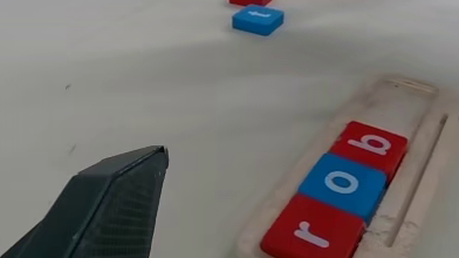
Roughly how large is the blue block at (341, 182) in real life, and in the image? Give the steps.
Actual size ≈ 3.1 cm
Edge pixels: (312, 170), (380, 199)
Apparent size = √((380 - 312)² + (199 - 170)²) = 74 px
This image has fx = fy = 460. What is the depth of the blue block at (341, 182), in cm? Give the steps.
Distance = focal length · actual size / apparent size = 460 · 3.1 / 74 = 19.3 cm
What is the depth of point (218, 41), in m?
0.334
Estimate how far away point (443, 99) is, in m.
0.267
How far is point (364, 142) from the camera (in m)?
0.217
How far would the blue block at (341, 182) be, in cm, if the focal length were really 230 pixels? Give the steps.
Distance = focal length · actual size / apparent size = 230 · 3.1 / 74 = 9.6 cm
